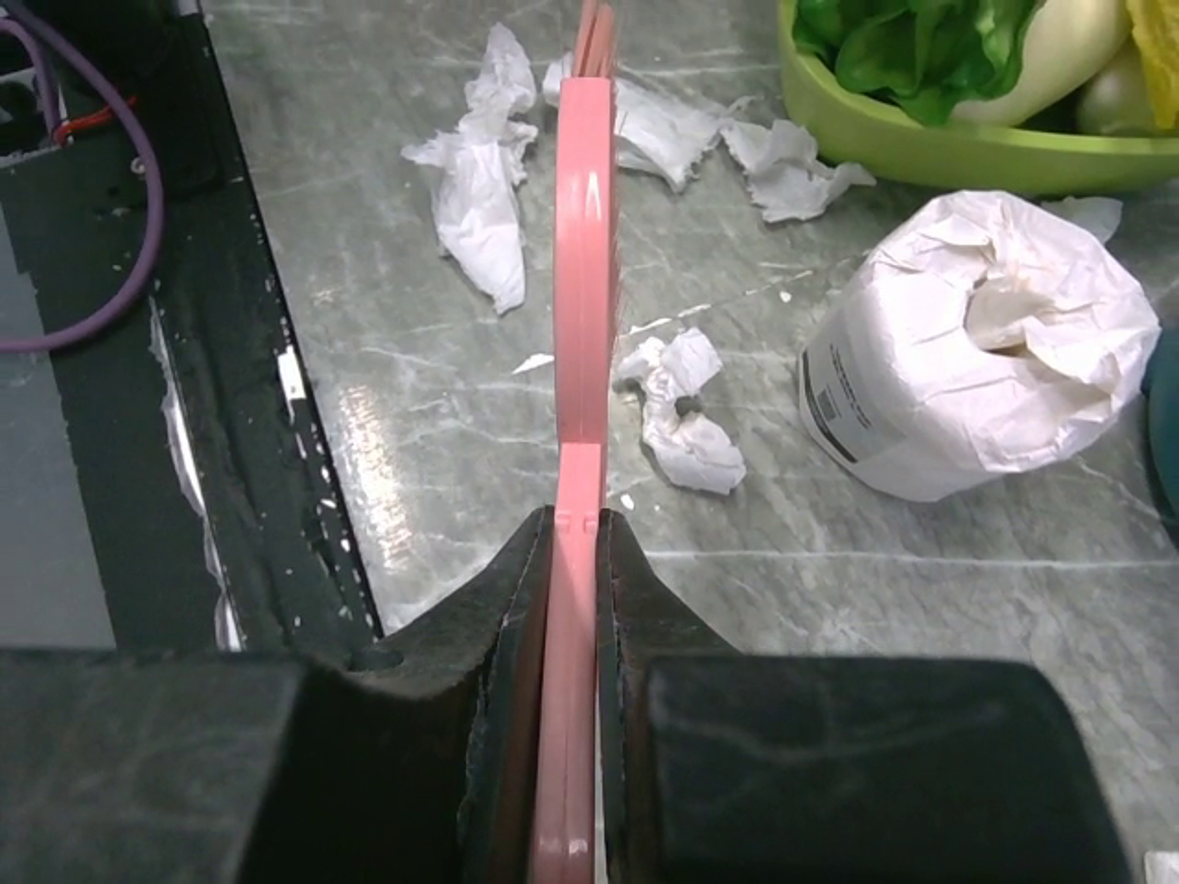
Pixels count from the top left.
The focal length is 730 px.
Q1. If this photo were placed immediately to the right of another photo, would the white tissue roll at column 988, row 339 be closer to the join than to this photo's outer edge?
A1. No

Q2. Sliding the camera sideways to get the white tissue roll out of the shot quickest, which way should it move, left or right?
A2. Left

